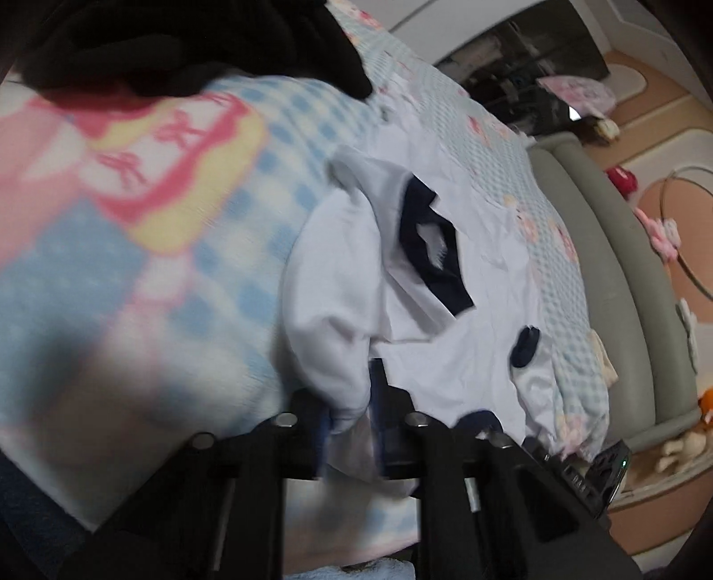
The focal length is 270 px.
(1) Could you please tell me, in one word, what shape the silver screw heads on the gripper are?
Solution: Round
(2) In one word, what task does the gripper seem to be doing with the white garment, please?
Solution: Folding
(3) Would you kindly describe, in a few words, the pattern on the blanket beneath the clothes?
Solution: Blue and white checks with pink prints
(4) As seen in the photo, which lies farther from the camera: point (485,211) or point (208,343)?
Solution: point (485,211)
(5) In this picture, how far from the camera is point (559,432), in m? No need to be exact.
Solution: 0.31
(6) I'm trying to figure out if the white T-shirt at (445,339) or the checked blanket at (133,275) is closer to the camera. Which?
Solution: checked blanket
